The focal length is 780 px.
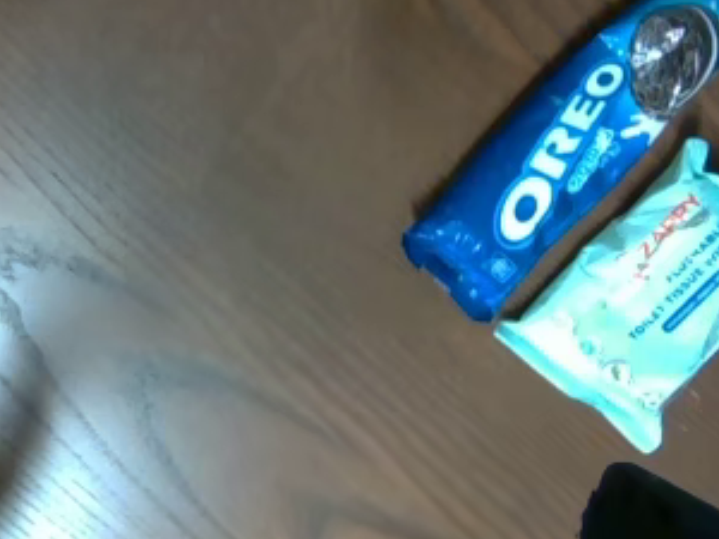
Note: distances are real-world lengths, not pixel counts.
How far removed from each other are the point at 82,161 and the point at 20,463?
0.155m

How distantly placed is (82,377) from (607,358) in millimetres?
247

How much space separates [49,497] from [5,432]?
40 millimetres

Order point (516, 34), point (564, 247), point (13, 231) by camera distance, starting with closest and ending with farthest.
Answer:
point (13, 231)
point (516, 34)
point (564, 247)

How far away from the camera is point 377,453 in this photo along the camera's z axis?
0.400m

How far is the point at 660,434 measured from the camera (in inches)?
15.88

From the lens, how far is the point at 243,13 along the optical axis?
34.3cm

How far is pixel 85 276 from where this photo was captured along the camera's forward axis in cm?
35.5

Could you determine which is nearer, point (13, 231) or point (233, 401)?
point (13, 231)

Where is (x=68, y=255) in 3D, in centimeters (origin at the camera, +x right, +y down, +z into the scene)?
(-13.8, -0.6, 35.1)

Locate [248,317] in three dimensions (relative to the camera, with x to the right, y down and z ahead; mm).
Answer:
(-55, 23, 373)

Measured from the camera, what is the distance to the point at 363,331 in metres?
0.385

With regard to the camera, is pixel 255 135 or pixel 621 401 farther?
pixel 621 401

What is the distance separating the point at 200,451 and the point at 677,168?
0.260m

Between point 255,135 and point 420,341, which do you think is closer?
point 255,135

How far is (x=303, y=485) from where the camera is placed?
1.301ft

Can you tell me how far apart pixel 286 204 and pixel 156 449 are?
0.137 m

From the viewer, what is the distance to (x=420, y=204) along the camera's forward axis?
0.377 meters

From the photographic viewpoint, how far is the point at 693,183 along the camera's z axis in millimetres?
382

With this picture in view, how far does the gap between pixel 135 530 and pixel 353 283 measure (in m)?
0.167

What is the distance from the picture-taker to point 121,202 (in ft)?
1.150

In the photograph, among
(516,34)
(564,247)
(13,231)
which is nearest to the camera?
(13,231)

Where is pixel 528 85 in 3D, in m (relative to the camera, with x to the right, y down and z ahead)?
(0.075, -0.085, 0.374)
